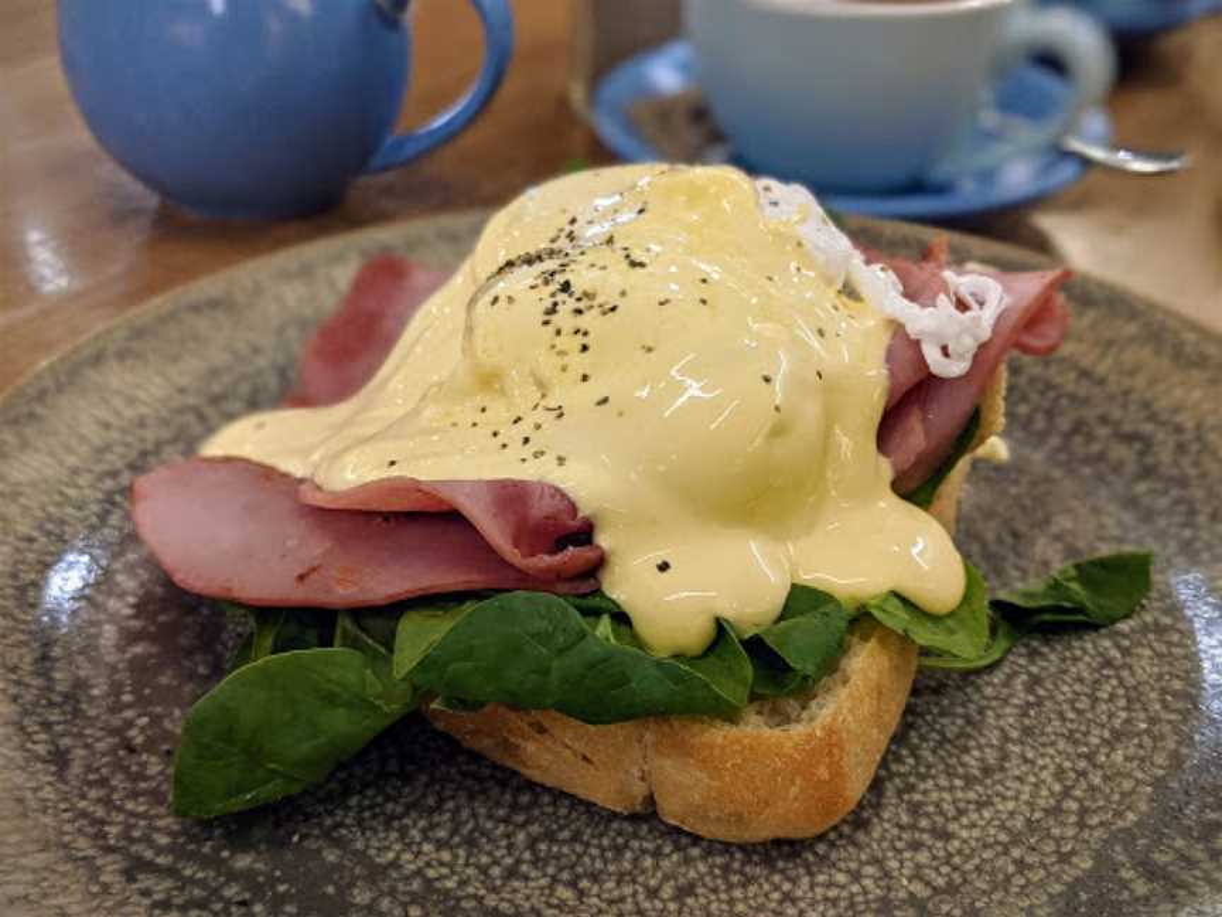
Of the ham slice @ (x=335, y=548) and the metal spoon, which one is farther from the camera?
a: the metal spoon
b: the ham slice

a

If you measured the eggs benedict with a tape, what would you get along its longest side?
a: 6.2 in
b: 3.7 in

a

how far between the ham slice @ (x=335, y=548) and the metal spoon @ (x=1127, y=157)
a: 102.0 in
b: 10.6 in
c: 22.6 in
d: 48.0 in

b

